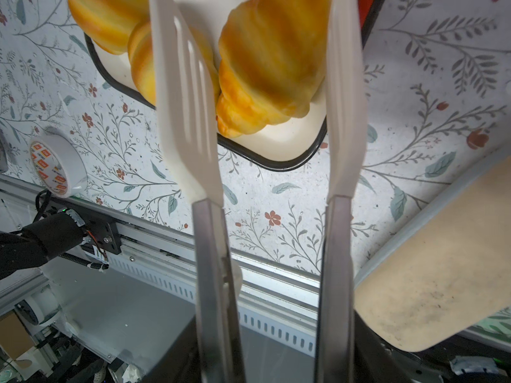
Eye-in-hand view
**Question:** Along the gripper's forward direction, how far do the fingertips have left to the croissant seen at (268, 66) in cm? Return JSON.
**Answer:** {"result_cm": 8.8}

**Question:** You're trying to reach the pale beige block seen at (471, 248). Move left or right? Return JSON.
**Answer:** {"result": "right"}

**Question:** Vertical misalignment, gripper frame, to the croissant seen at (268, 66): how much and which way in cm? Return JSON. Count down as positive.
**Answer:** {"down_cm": -9.1}

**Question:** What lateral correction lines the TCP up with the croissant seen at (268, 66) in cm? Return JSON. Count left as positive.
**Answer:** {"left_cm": 0.7}

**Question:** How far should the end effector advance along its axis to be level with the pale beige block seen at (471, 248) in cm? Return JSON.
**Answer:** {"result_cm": 4.5}

